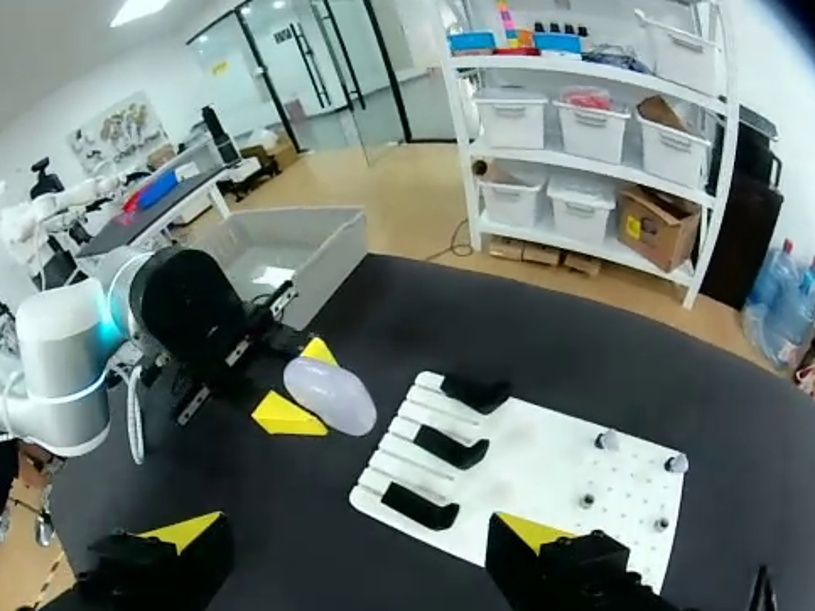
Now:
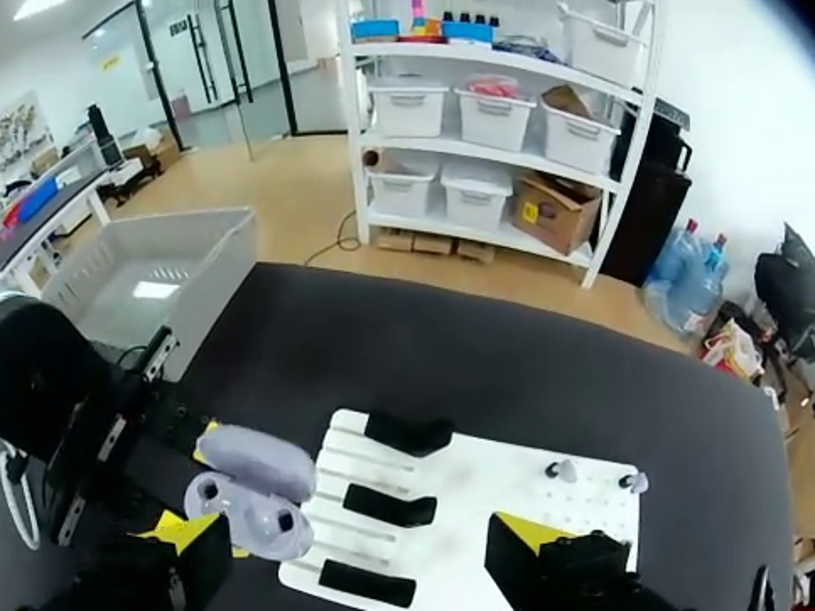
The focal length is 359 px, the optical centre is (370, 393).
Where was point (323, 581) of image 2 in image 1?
[383, 500]
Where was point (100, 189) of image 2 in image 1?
[219, 184]
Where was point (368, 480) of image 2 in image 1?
[440, 427]
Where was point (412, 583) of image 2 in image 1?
[456, 507]
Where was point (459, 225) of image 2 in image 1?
[566, 236]
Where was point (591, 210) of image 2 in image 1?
[690, 226]
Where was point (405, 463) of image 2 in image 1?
[473, 418]
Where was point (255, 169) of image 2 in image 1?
[372, 174]
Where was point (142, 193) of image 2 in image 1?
[261, 190]
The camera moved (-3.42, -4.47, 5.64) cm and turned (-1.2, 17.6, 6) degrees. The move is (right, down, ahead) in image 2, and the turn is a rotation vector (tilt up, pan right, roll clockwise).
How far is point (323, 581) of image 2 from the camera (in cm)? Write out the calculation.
Match in image 1: (383, 500)
Lens distortion: too large to triangulate
Depth by eye ~ 21.9 cm
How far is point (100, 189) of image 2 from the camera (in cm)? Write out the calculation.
Match in image 1: (219, 184)
Lens distortion: too large to triangulate
Depth by eye ~ 247.0 cm
